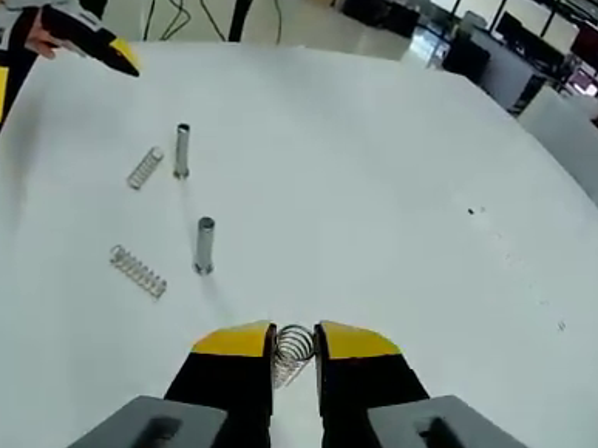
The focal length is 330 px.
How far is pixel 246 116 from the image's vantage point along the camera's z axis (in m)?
0.45

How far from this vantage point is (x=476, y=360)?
0.28 m

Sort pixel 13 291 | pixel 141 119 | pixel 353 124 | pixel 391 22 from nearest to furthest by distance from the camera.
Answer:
pixel 13 291 → pixel 141 119 → pixel 353 124 → pixel 391 22

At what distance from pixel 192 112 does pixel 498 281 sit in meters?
0.48

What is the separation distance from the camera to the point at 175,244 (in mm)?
274

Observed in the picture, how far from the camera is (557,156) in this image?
2.699 ft

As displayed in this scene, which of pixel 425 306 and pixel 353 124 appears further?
pixel 353 124

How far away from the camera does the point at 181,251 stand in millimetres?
271

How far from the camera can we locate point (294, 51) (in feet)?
2.25

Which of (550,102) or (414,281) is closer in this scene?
(414,281)

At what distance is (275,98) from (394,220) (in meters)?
0.29

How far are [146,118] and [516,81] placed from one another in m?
3.85

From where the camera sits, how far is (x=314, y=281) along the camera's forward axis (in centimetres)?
29.4

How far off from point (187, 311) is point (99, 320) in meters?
0.07

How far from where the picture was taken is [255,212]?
0.33m

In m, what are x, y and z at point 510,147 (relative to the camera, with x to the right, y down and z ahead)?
(0.600, -0.201, 0.767)

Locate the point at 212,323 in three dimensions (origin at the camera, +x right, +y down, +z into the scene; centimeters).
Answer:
(-6.5, 7.7, 23.6)
